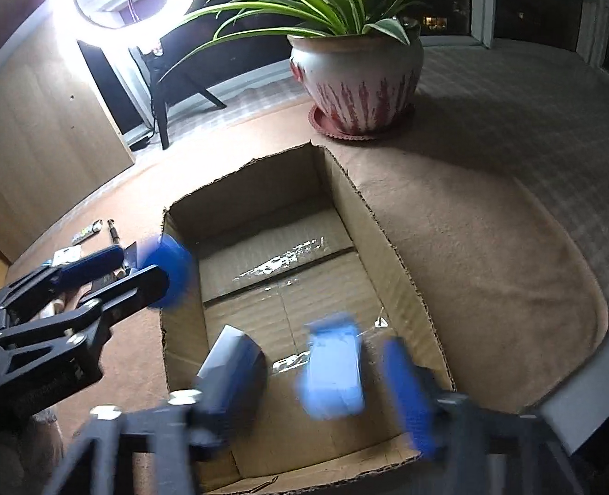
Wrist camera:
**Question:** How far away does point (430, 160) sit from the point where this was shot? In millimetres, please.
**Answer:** It's roughly 307 millimetres from the lens.

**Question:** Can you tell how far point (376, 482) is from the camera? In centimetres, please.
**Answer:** I'd estimate 14.9 centimetres.

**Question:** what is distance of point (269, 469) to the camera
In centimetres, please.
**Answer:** It's about 16.6 centimetres away.

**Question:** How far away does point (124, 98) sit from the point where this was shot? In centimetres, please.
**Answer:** Point (124, 98) sits about 49.3 centimetres away.

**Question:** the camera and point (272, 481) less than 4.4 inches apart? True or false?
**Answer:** false

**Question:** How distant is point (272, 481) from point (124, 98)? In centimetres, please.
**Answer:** The distance is about 73.1 centimetres.

